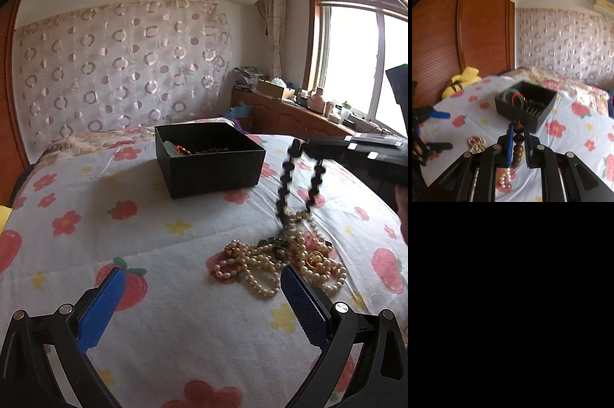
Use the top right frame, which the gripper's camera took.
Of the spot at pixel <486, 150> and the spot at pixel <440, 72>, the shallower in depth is the spot at pixel <486, 150>.
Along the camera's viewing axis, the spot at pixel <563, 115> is 25.2 cm out.
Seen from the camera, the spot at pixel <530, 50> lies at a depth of 194.2 cm.
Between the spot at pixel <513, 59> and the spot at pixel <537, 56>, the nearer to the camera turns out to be the spot at pixel <537, 56>.
